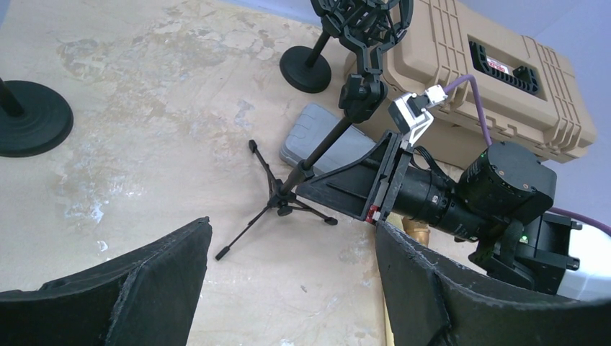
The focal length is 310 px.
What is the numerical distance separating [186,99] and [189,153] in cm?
9.9

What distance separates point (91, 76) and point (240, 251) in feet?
1.14

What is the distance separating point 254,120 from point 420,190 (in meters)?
0.33

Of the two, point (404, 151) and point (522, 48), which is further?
point (522, 48)

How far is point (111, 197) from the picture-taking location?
0.41 meters

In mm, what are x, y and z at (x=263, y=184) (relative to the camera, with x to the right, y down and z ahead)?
(-76, 15, 504)

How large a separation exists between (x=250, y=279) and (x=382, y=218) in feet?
0.75

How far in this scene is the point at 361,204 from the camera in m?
0.33

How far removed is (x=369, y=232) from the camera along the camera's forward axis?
547 mm

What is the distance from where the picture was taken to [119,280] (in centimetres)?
7.6

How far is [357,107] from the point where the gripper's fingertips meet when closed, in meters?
0.15

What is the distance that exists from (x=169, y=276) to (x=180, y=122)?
0.44 m

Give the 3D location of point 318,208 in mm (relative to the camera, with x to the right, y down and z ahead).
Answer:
(14, 56, 526)

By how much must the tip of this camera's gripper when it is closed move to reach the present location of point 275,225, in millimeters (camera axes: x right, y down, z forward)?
(-46, 55, 338)

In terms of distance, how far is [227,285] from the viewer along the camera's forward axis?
1.399ft

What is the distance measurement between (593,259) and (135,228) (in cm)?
50.9

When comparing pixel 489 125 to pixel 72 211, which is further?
pixel 489 125

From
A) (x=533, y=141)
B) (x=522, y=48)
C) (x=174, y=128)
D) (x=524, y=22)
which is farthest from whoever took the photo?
(x=524, y=22)

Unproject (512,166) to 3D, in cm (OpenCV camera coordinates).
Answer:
(18.1, -0.8, 27.4)

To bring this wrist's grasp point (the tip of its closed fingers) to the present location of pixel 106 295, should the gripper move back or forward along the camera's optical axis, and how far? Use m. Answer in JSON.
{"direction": "back", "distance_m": 0.079}

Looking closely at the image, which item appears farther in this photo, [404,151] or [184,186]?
[184,186]

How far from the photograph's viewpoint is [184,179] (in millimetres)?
460

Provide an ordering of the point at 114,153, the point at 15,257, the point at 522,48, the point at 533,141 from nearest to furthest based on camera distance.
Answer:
the point at 15,257, the point at 114,153, the point at 533,141, the point at 522,48

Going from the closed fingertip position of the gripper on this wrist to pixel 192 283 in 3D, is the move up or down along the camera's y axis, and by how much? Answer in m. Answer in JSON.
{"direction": "down", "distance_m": 0.018}

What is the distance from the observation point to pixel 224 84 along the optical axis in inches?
21.64

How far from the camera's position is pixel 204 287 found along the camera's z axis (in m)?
0.41

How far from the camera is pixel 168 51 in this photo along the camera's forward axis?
53.2 cm
